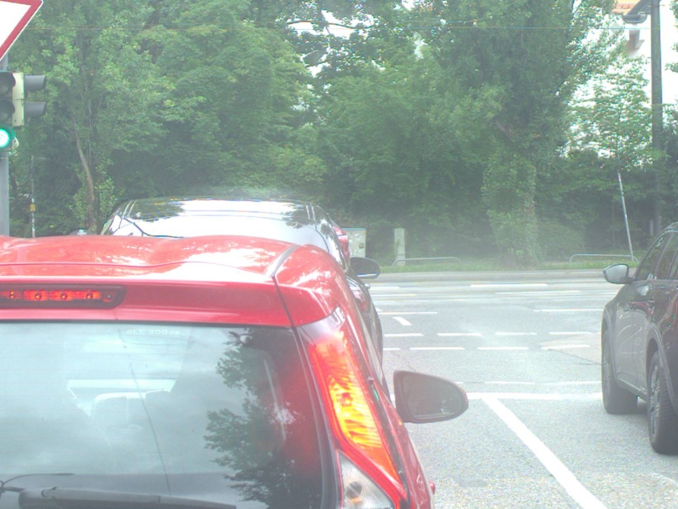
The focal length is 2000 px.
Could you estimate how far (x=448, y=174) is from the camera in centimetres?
5905

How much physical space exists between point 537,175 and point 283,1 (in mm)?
17526

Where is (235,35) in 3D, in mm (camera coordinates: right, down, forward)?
(-3121, -6546, 60042)

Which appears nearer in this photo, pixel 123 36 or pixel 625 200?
pixel 123 36

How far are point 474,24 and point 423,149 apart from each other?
31.9ft

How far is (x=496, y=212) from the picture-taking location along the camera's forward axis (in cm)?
6098

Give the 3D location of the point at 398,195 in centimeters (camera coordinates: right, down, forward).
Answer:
(178, -176, 5966)

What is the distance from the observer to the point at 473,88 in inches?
2403

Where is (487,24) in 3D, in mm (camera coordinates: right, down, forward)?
(3710, -5712, 49921)

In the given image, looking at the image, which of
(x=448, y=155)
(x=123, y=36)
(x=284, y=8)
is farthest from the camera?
(x=284, y=8)

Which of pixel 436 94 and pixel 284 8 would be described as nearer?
pixel 436 94

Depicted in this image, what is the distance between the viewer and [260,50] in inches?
2360

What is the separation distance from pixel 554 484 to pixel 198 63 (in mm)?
52755

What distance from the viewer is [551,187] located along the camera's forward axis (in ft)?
174

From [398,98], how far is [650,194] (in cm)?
802

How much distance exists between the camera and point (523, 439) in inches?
540

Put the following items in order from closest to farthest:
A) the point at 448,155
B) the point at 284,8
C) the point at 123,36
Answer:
the point at 123,36 < the point at 448,155 < the point at 284,8

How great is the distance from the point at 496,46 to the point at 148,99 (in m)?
9.15

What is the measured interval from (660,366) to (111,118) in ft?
134

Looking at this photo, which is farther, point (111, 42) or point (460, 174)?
point (460, 174)

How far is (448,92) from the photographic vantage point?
5869cm

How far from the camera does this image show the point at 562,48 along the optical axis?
53280 millimetres

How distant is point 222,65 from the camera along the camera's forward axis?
5960cm
